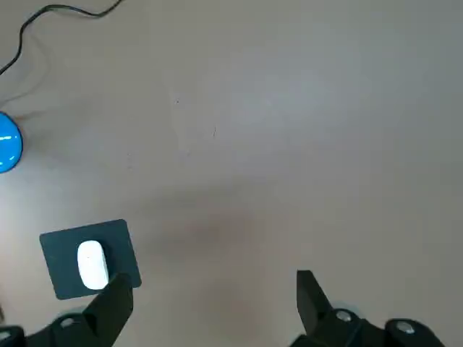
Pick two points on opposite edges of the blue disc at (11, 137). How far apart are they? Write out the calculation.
Real size ≈ 10.7 cm
Edge pixels: (11, 118), (11, 168)
Size in the image = 168 − 118 = 50 px
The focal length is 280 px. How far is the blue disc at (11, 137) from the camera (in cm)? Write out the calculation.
Depth = focal length × real size ÷ size in the image = 280 × 10.7 ÷ 50 = 59.9 cm
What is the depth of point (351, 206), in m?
0.59
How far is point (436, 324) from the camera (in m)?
0.62
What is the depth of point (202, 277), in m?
0.63
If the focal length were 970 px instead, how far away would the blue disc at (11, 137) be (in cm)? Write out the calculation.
Depth = focal length × real size ÷ size in the image = 970 × 10.7 ÷ 50 = 207.6 cm
